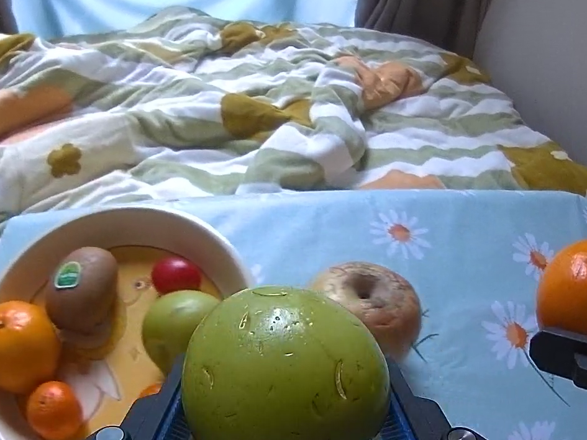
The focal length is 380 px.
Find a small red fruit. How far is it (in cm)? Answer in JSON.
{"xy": [174, 274], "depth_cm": 23.9}
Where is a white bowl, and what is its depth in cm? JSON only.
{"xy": [146, 226], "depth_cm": 26.8}
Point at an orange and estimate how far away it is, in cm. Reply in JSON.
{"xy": [18, 344], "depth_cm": 17.7}
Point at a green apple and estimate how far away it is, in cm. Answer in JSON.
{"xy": [284, 375], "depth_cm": 7.7}
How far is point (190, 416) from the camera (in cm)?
8.4
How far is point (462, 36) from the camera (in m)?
1.123
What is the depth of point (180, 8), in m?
0.997
